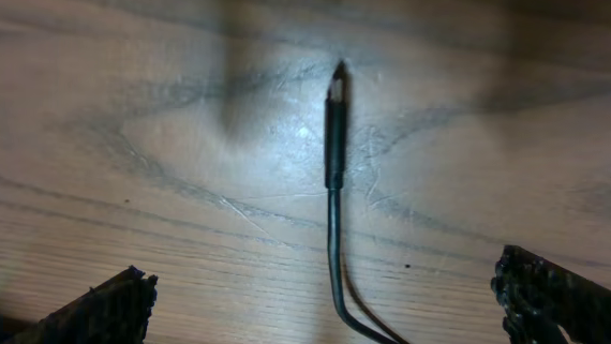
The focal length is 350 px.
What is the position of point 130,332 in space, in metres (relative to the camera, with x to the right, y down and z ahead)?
(-0.045, 0.041, 0.090)

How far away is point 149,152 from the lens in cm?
13.3

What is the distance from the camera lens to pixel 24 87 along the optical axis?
12.4cm

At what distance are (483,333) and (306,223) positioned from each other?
0.361 ft

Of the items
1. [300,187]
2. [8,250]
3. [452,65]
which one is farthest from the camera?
[8,250]

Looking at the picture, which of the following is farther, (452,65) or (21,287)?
(21,287)

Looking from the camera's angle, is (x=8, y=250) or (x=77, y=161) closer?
(x=77, y=161)

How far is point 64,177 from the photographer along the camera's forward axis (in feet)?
0.479

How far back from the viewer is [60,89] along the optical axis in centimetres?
12.2

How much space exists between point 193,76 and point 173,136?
2.6 cm

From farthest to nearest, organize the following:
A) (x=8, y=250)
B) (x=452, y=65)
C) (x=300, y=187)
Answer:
(x=8, y=250) > (x=300, y=187) > (x=452, y=65)

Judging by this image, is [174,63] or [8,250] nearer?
[174,63]

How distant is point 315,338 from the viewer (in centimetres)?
19.1

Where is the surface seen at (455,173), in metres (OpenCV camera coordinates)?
(0.053, 0.000, 0.122)

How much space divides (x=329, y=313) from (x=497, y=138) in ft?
0.382

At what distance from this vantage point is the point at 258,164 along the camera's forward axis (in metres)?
0.130

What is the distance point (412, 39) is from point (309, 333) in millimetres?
158

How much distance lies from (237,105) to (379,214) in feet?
0.224

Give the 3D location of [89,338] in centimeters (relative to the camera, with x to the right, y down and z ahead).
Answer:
(-4.6, 3.5, 7.5)

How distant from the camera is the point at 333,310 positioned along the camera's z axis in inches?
6.92

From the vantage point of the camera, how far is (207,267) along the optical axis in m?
0.168

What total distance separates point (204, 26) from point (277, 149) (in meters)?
0.047

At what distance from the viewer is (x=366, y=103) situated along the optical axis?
0.366ft
